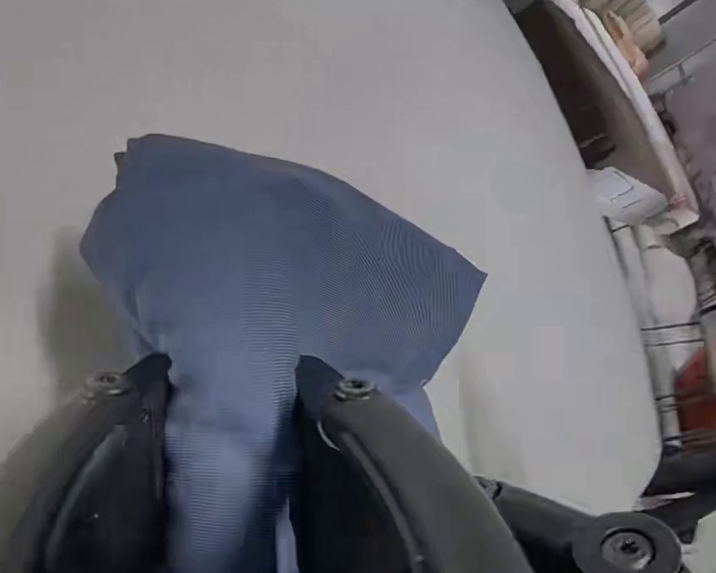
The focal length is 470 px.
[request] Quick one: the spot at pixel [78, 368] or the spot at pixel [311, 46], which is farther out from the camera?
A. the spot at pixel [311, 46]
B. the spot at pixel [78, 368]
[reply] A. the spot at pixel [311, 46]
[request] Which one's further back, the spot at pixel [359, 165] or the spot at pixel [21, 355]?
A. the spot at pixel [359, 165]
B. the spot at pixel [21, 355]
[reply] A. the spot at pixel [359, 165]
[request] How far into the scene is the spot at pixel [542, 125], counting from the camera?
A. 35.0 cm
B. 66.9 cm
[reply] B. 66.9 cm
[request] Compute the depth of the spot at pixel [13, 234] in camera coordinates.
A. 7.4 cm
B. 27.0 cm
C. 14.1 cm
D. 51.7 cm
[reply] C. 14.1 cm
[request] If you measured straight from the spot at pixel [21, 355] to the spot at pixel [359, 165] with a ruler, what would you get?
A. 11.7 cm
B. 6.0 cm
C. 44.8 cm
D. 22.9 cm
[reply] D. 22.9 cm
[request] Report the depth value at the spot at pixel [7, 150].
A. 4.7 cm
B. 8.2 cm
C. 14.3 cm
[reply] C. 14.3 cm
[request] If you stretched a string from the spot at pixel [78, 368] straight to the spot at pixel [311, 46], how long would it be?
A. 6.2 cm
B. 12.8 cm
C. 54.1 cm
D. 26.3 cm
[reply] D. 26.3 cm
